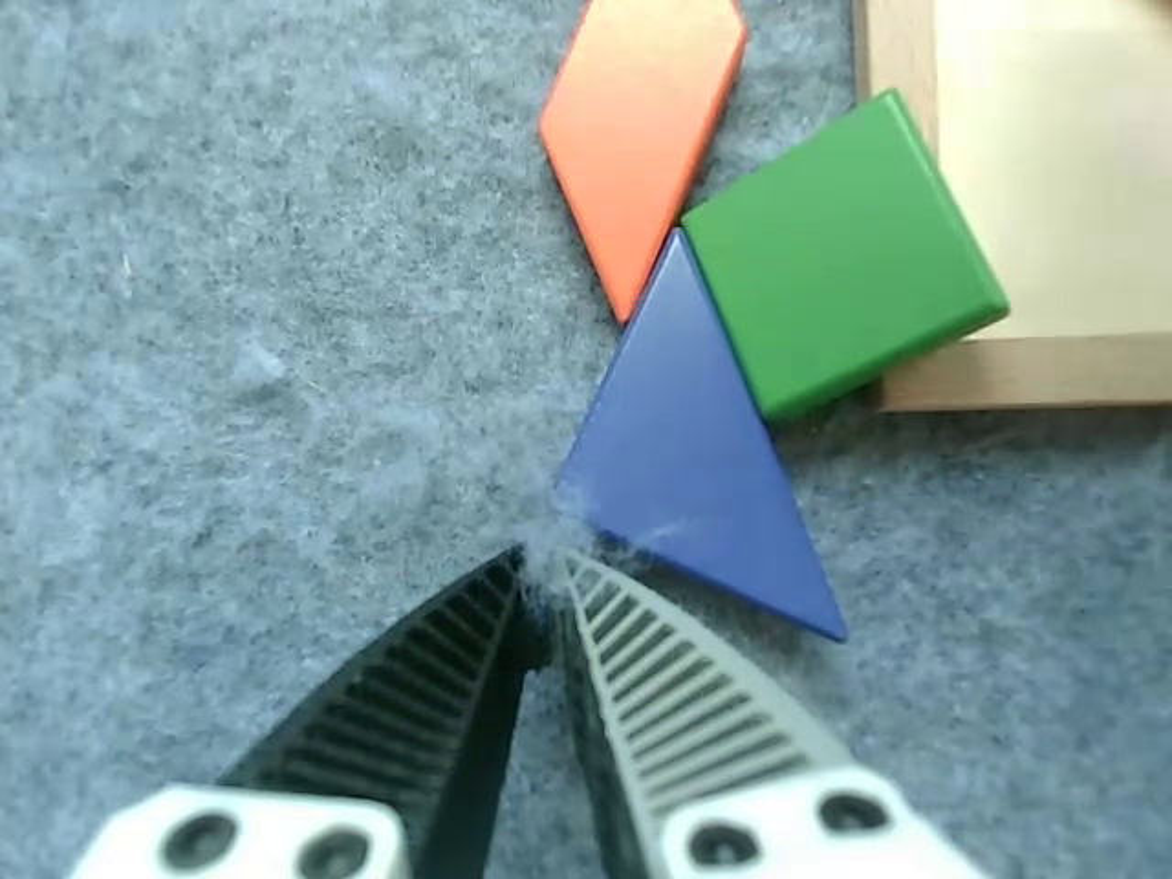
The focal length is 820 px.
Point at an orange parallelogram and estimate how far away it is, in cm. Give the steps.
Location: (643, 108)
Endpoints: (544, 103), (697, 169)
Apparent size = √((697 - 544)² + (169 - 103)²) = 167 px
Physical size ≈ 2.6 cm
Depth = focal length × physical size / apparent size = 820 × 2.6 / 167 = 12.8 cm
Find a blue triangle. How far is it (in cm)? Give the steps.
Location: (705, 477)
Endpoints: (578, 512), (766, 432)
Apparent size = √((766 - 578)² + (512 - 432)²) = 204 px
Physical size ≈ 3.0 cm
Depth = focal length × physical size / apparent size = 820 × 3.0 / 204 = 12.1 cm
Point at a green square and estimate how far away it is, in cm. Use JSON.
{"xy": [832, 257], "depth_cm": 11.6}
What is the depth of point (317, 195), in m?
0.138
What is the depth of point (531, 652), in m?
0.123
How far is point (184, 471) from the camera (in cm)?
13.7
